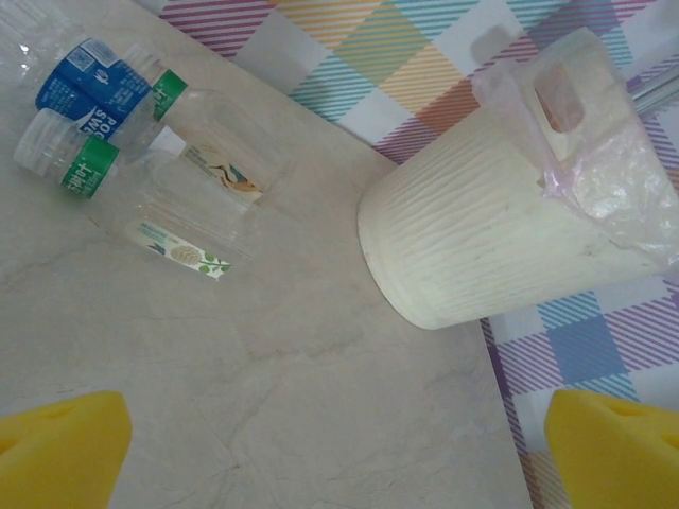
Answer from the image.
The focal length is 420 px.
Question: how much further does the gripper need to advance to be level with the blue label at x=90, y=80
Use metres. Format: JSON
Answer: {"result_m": 0.220}

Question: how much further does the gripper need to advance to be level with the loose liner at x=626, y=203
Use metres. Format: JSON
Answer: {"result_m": 0.254}

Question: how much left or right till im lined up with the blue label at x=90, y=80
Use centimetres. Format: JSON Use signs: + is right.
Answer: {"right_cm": -15.6}

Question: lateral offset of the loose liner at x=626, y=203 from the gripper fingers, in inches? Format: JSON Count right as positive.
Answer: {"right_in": 9.5}

